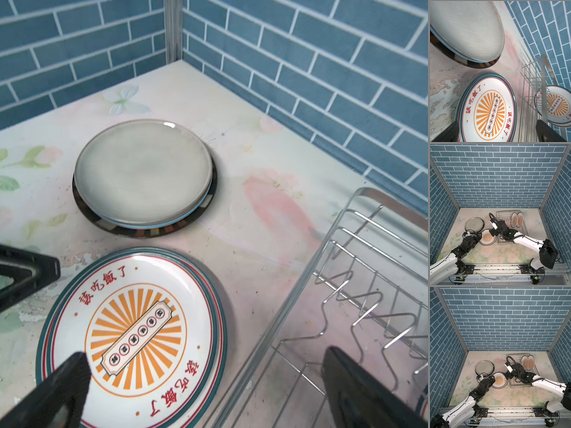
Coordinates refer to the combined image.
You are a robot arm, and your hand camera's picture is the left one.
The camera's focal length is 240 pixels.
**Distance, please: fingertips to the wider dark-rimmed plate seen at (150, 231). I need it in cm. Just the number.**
25.4

